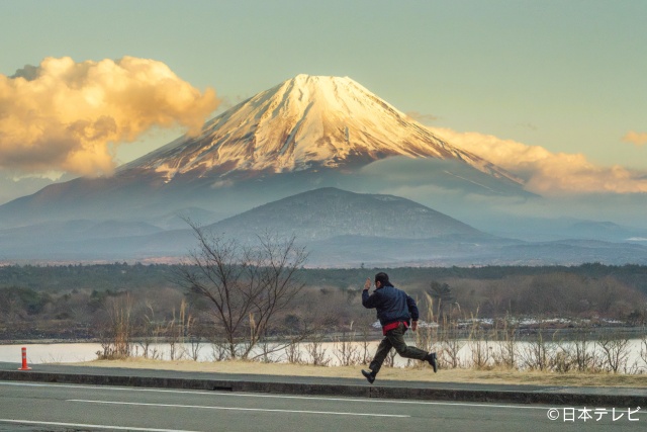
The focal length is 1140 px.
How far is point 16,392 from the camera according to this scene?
17.5 metres

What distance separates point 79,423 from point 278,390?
4.48 metres

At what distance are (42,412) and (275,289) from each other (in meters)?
17.1

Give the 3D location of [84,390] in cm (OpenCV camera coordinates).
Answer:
(-376, 274, 1800)

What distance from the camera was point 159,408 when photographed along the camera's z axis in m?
15.2

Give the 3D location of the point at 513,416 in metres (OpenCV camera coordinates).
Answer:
(2.35, 2.48, 14.17)

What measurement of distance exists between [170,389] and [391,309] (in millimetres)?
3799

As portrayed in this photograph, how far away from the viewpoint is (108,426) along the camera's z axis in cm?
1341

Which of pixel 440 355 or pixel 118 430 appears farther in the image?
pixel 440 355

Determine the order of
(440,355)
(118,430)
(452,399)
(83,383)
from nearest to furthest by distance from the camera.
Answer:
(118,430)
(452,399)
(83,383)
(440,355)

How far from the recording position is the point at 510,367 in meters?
21.3

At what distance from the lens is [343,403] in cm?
1599

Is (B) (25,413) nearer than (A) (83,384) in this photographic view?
Yes

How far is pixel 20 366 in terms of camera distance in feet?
69.1

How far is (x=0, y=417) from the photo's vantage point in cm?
1420

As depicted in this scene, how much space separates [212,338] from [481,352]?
12385 mm

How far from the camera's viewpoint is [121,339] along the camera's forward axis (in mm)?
25484

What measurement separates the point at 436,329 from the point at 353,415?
377 inches

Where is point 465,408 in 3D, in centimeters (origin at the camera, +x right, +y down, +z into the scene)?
(188, 255, 1516)

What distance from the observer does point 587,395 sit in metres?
15.4

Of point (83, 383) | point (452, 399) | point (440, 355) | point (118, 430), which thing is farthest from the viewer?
point (440, 355)

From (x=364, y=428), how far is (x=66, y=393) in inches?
241
